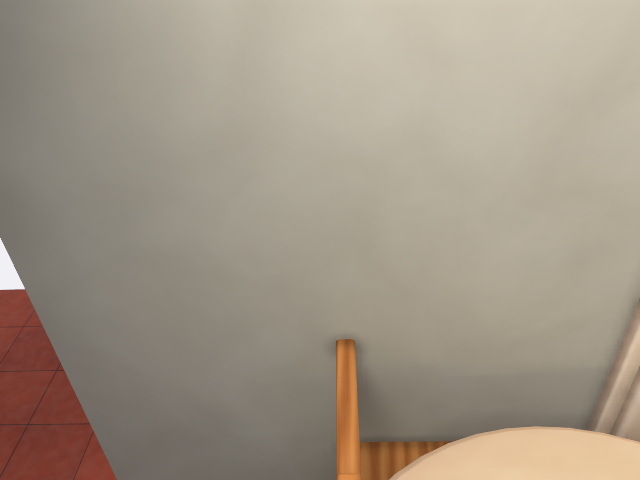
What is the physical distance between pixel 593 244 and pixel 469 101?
0.464 m

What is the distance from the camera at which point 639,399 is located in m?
1.389

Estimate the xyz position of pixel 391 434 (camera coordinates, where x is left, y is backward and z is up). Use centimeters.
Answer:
(-21.6, -162.4, -58.7)

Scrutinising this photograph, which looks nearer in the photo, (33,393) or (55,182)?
(55,182)

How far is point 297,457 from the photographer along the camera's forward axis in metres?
1.705

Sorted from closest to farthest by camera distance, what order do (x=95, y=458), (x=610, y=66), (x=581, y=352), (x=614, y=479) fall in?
(x=610, y=66)
(x=614, y=479)
(x=581, y=352)
(x=95, y=458)

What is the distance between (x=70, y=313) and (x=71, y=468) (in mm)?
1127

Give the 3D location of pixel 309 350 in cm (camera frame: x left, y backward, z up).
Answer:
(2.8, -141.6, -29.1)

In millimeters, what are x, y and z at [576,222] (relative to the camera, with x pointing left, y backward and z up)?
(-555, -1165, 38)

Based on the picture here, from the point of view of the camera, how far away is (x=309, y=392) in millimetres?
1517

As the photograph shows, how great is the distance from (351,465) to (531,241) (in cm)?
61.9

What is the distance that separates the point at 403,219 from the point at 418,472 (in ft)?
1.949

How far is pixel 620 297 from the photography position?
4.224ft

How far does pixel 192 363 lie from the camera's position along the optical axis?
145.5 cm

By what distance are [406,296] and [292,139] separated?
48.7cm

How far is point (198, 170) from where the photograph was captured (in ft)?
3.636

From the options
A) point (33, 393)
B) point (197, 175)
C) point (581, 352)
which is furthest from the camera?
point (33, 393)

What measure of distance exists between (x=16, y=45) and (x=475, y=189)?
916 mm

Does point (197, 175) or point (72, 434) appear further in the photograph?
point (72, 434)

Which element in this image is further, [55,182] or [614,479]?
[614,479]

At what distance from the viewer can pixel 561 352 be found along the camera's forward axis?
140.2cm

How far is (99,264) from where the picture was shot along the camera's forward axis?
4.132 ft

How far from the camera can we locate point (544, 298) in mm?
1294
